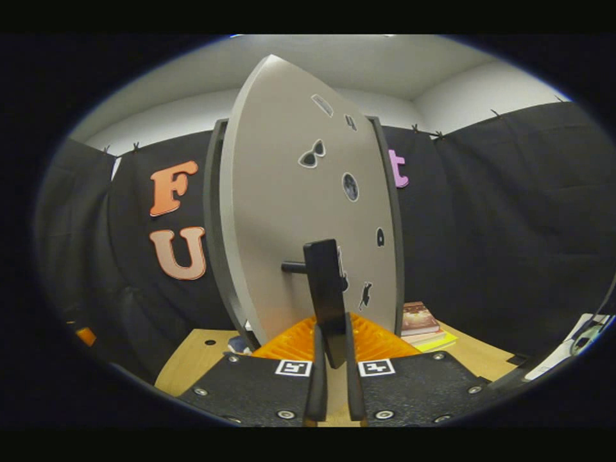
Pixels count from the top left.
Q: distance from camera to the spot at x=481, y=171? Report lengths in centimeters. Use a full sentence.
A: The depth of the spot at x=481, y=171 is 84.1 centimeters.
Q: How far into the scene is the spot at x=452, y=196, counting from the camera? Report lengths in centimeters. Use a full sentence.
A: The spot at x=452, y=196 lies at roughly 106.8 centimeters from the camera.
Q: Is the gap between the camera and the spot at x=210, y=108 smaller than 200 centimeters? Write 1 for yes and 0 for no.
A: 1
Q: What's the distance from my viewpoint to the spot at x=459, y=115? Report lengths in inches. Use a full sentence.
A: From the viewpoint of this photo, the spot at x=459, y=115 is 44.3 inches away.
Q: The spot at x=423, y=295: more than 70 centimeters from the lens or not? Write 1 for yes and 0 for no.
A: 1
